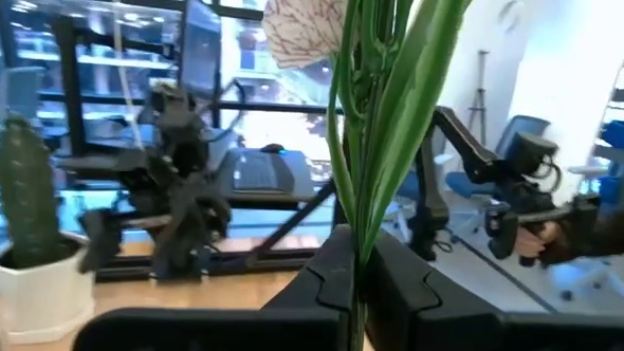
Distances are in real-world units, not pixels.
spatial distance pixel (x=548, y=72) to pixel (x=474, y=150)	306 centimeters
real distance pixel (x=14, y=60) to pixel (x=561, y=68)	444 centimeters
sensor-to-pixel (x=14, y=60) distance	257 centimeters
distance camera to pixel (x=276, y=40)	10 centimeters
pixel (x=548, y=72) depth from viewpoint	303 centimeters
